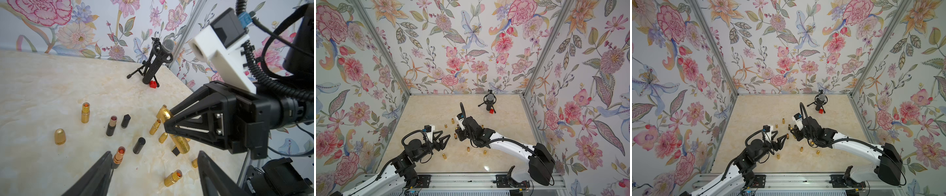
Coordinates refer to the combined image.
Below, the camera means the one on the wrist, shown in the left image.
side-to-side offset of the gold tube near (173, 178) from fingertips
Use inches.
Should be 1.6 in right.

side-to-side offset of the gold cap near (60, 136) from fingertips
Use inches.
Should be 7.9 in left.

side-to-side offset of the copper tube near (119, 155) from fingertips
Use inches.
Should be 2.9 in left.

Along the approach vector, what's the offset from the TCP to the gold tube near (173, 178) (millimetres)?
Looks like 83 mm.

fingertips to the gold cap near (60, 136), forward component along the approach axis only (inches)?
The gold cap near (60, 136) is 4.3 in ahead.

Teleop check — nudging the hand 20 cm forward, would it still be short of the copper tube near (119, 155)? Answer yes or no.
no

